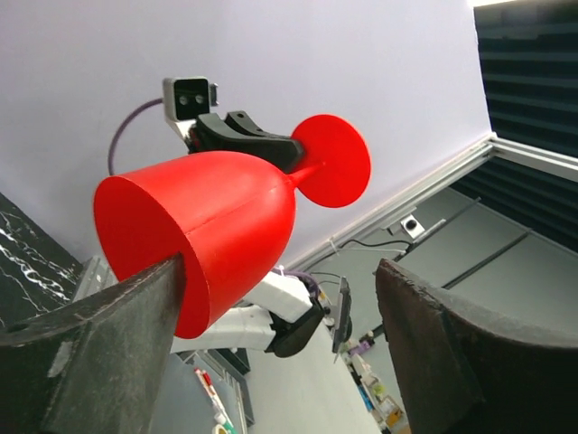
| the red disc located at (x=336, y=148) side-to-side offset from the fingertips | Right 4.1 centimeters |
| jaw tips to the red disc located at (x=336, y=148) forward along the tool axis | 12.7 centimeters |
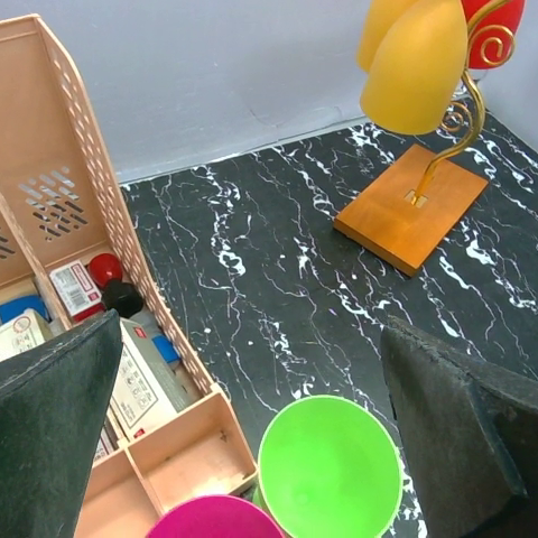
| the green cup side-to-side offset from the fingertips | Right 5.6 centimeters |
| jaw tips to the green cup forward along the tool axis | 1.0 centimeters |
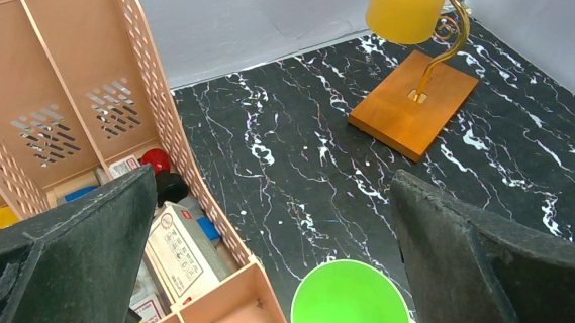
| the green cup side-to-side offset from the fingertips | Right 6.2 centimeters |
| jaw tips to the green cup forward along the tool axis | 1.2 centimeters |
